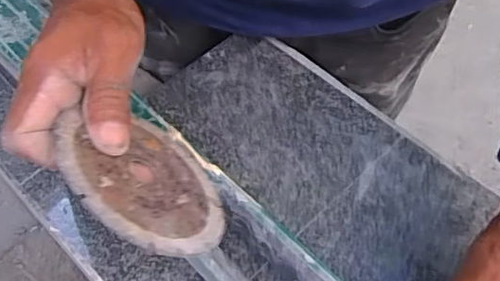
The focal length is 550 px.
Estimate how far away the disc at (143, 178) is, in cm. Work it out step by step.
Edges: (58, 118), (219, 243)
Physical span ≈ 11.0 cm
Span in pixels = √((219 − 58)² + (243 − 118)²) = 204 px
Depth = focal length × physical span ÷ span in pixels = 550 × 11.0 ÷ 204 = 29.7 cm
